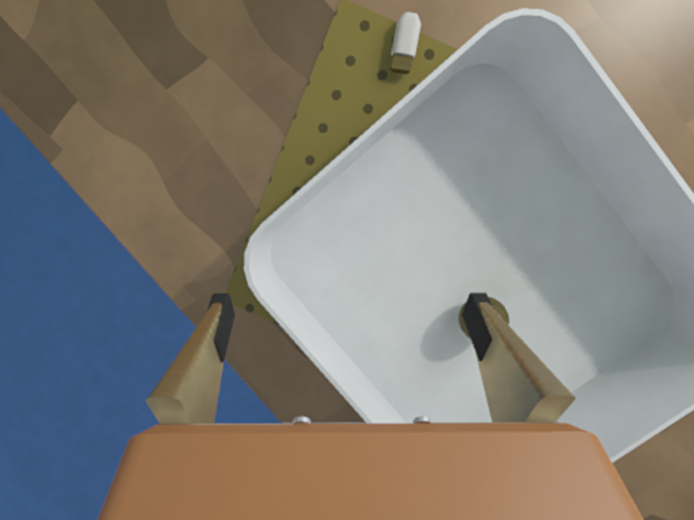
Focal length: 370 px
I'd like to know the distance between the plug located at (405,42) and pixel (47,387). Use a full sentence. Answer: The segment joining the plug located at (405,42) and pixel (47,387) has a length of 141.8 cm.
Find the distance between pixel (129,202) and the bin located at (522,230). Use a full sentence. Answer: A string stretched from pixel (129,202) to the bin located at (522,230) would measure 35.2 cm.
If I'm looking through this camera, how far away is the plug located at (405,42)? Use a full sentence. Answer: Seen from the camera, the plug located at (405,42) lies at a depth of 30.0 cm.
